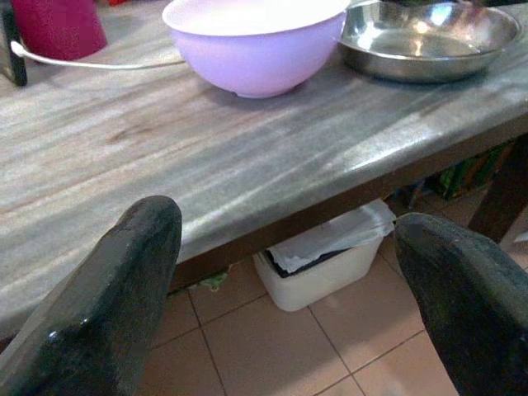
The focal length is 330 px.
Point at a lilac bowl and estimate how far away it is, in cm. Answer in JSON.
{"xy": [252, 46], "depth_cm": 21.5}
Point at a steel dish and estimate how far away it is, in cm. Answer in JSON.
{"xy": [429, 37], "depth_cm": 32.8}
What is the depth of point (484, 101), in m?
0.25
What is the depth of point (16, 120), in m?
0.28
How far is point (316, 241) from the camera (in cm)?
74.0
